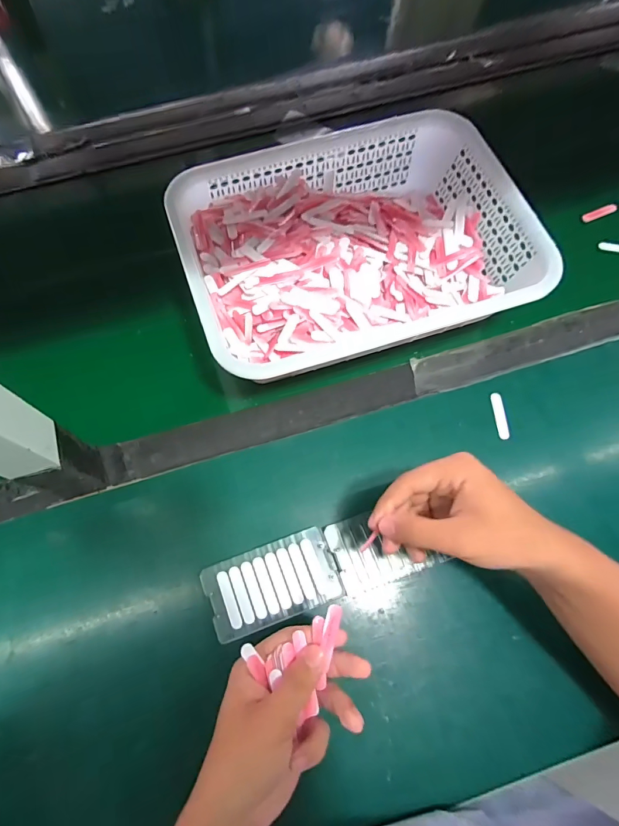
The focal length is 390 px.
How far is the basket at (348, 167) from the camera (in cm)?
43.4
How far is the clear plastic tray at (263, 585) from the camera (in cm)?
36.7
